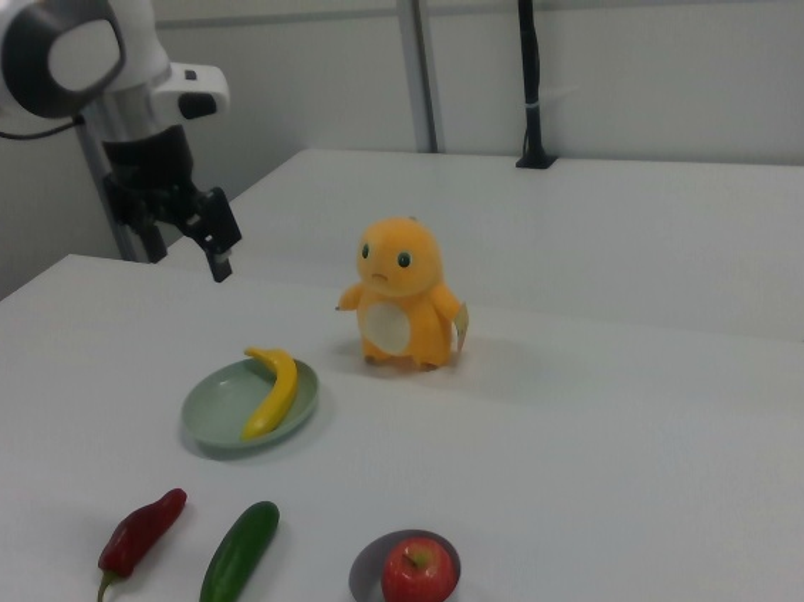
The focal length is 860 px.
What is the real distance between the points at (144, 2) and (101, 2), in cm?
5.3
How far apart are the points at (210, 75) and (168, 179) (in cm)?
10.3
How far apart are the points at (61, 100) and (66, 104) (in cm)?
0.8
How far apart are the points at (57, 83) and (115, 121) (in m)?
0.10
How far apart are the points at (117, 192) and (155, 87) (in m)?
0.16
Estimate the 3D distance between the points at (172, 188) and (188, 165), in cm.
2.6
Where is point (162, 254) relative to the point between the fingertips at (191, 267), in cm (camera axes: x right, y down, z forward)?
-3.6, -1.6, 2.0
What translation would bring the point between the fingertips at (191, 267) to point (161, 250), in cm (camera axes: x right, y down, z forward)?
-3.6, -2.0, 1.7
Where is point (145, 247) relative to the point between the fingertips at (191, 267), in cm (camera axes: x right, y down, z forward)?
-4.8, -2.1, 0.0
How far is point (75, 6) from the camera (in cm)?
65.6
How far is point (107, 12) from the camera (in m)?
0.68
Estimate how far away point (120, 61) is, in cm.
69.7
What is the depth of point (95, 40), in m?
0.67
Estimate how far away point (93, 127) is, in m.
0.77
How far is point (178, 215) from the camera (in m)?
0.84
